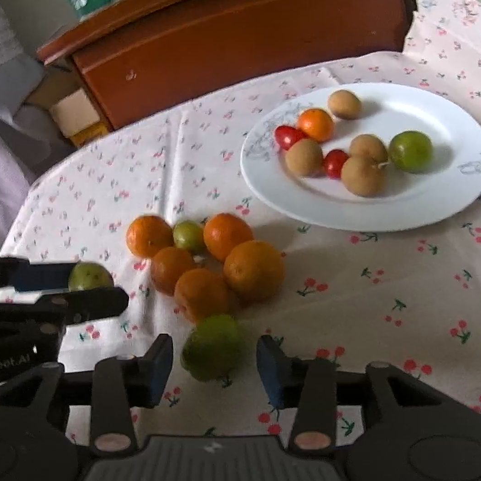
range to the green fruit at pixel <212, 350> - 14.4cm
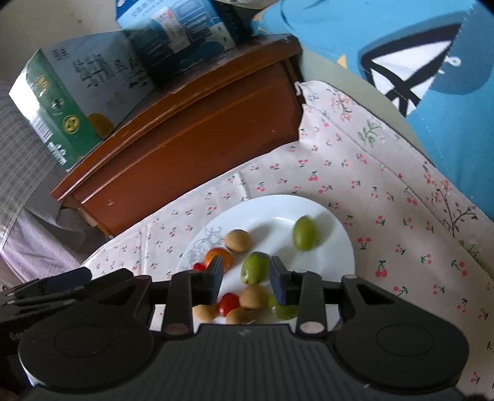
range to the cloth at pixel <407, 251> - 17.8cm
